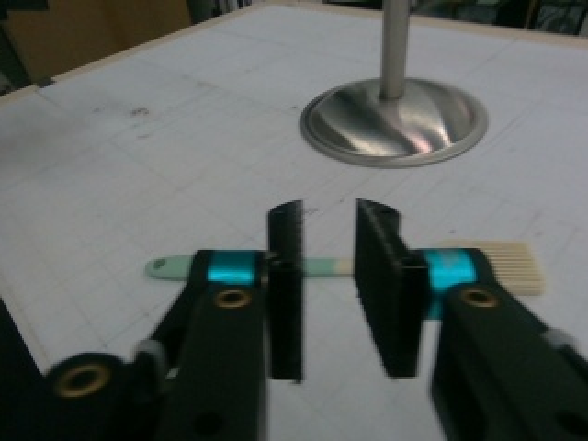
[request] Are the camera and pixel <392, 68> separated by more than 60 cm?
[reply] No
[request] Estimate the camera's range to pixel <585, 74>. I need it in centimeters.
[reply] It's roughly 34.8 cm from the lens.
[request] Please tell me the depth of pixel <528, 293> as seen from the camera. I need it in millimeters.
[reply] About 190 mm from the camera.
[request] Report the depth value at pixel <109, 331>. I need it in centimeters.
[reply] Roughly 19.9 cm.
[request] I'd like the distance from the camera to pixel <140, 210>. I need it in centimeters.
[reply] Pixel <140, 210> sits about 27.0 cm away.
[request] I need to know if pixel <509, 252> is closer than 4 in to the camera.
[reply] No
